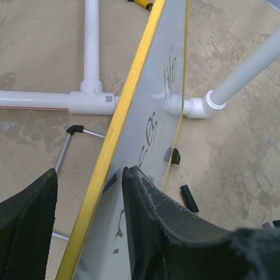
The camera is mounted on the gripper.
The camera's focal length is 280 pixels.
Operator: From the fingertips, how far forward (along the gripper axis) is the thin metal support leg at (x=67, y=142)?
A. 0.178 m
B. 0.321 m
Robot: A
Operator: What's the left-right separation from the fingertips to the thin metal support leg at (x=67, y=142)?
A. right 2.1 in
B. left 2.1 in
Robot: B
